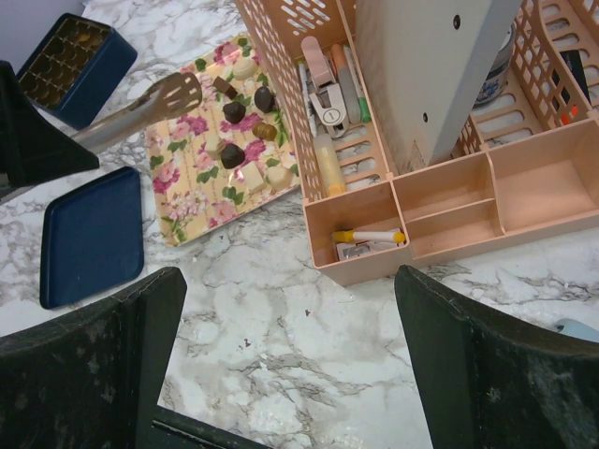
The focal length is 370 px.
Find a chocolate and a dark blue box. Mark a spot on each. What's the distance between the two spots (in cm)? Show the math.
Chocolate: at (231, 156), depth ≈ 48.2 cm
Dark blue box: at (81, 60), depth ≈ 64.9 cm
Gap in the image plane ≈ 36.6 cm
Depth gap = 64.9 - 48.2 = 16.7 cm
Total distance = √(gap in the image plane² + depth gap²) = √(36.6² + 16.7²) = 40.2 cm
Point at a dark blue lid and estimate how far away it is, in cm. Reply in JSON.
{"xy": [92, 238], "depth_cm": 55.2}
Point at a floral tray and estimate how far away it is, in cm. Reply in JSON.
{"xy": [200, 195], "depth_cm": 50.0}
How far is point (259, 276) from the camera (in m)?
0.43
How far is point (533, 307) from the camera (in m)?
0.33
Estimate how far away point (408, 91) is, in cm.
32.3
